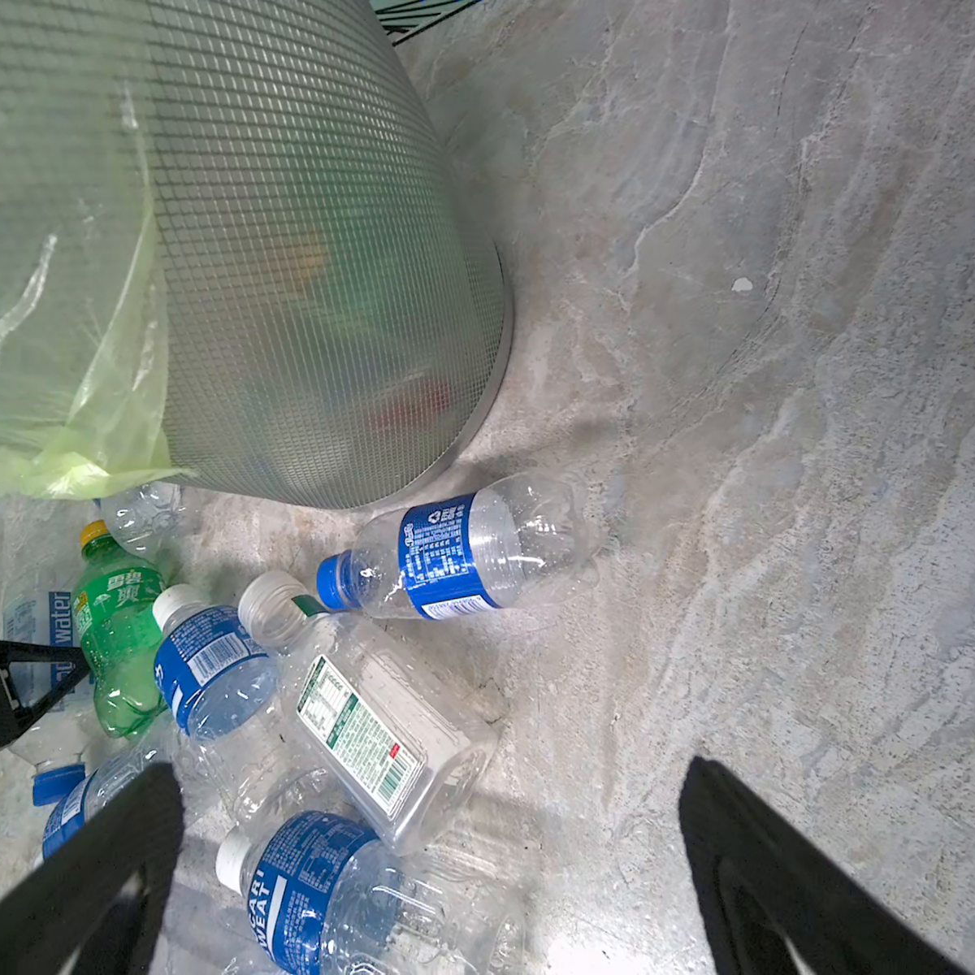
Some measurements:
Q: Asked to hand over the left-hand one of the two as seen in the picture, which would you give, the green bottle located at (x=122, y=580) or the blue-capped bottle located at (x=500, y=546)?
A: the green bottle
Q: Which way would a fan aimed from the green bottle located at (x=122, y=580) at the blue-capped bottle located at (x=500, y=546) push the air, left or right as seen by the camera?
A: right
Q: Suppose the green bottle located at (x=122, y=580) were placed in the blue-capped bottle located at (x=500, y=546)'s spot. Would it appear larger in the camera image than it does now?
A: yes
